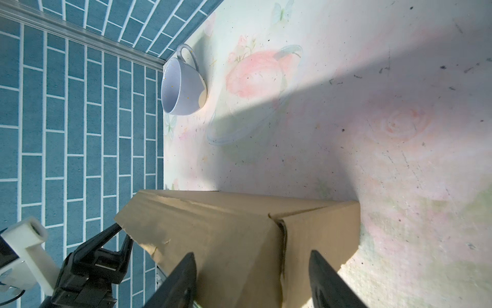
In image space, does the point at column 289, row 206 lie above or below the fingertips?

Above.

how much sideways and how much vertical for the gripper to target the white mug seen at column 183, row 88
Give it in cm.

Left: 14.5 centimeters, then up: 4.9 centimeters.

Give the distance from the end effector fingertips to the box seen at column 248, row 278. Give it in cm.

1.4 centimeters.

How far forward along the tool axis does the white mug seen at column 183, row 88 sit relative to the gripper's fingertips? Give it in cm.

33.7 centimeters.

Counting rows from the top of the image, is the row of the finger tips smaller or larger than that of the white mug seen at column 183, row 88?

Larger.

